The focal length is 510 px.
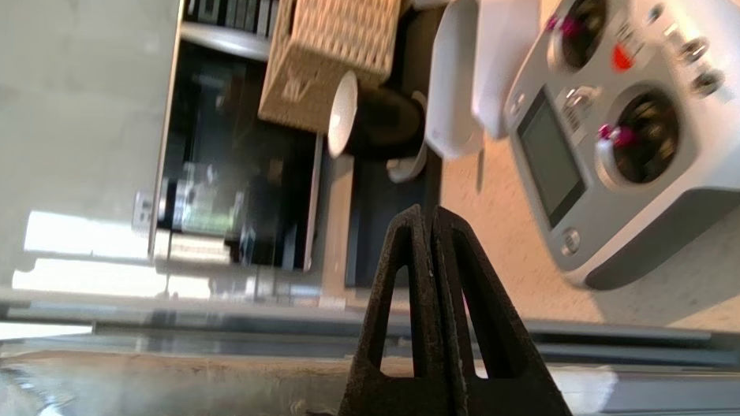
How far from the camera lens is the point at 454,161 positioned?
522mm

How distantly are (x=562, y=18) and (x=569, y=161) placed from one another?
0.091 meters

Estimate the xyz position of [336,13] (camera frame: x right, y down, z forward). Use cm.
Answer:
(-4.3, -25.0, 67.1)

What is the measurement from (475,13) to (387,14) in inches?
10.78

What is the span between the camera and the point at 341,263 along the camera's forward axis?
81.2 cm

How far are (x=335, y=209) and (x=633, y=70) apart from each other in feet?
2.103

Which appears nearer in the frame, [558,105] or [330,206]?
[558,105]

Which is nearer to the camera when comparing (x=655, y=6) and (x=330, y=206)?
(x=655, y=6)

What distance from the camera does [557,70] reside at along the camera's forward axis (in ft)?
1.045

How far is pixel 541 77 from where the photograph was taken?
1.096 feet

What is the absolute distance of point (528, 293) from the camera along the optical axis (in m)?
0.391

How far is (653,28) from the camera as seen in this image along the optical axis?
24.6 cm

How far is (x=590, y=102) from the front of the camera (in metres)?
0.287

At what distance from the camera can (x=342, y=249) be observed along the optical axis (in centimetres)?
82.0

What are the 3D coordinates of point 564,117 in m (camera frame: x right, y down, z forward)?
(0.118, -0.055, 0.308)

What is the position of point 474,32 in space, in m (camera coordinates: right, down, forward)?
(0.092, -0.153, 0.452)

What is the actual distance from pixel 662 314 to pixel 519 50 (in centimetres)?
22.0

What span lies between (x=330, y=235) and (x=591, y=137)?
63.3 centimetres

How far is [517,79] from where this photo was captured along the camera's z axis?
1.183 feet

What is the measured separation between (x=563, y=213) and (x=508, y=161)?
13.9 cm
